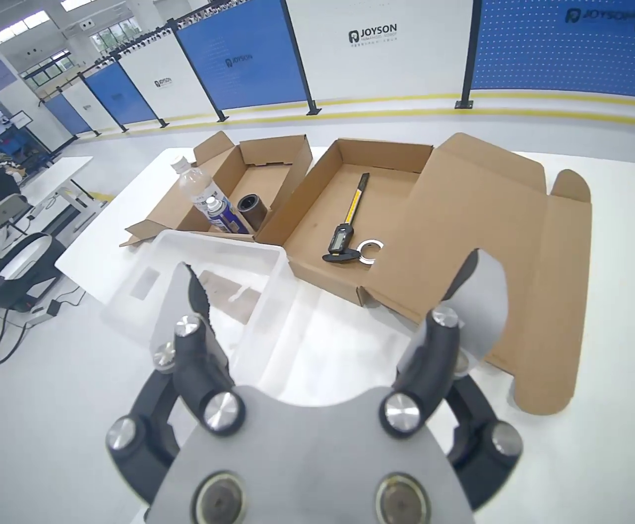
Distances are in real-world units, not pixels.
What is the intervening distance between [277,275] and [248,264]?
5.54 inches

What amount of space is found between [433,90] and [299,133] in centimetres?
125.8

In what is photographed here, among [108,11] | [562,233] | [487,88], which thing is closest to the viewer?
[562,233]

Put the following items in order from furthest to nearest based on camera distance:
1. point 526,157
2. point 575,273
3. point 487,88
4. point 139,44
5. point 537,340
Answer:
point 139,44
point 487,88
point 526,157
point 575,273
point 537,340

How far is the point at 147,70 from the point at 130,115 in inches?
60.37

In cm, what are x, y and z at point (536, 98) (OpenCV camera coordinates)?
(170.5, -119.5, 170.6)

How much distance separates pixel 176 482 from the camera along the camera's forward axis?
4.7 centimetres

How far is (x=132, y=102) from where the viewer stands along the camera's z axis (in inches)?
153.30

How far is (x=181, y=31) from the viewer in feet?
7.99

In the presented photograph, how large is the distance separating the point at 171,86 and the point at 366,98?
2.88 metres

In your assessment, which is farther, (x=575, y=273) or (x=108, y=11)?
(x=108, y=11)

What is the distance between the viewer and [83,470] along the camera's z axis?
3.373ft

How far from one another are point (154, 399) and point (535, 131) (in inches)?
90.43

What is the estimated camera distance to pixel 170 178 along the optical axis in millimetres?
811

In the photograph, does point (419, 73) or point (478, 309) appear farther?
point (419, 73)

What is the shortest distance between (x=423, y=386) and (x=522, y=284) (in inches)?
13.66

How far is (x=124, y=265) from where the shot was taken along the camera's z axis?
0.61 meters

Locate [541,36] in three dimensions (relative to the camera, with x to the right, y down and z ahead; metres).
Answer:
(1.509, -1.451, 1.396)

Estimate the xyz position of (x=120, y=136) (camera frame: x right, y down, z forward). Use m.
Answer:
(-3.906, -2.290, 4.443)

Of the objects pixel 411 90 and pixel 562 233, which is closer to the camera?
pixel 562 233

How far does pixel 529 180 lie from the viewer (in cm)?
38.9

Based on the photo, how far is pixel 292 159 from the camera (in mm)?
621

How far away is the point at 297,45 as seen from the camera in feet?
7.00
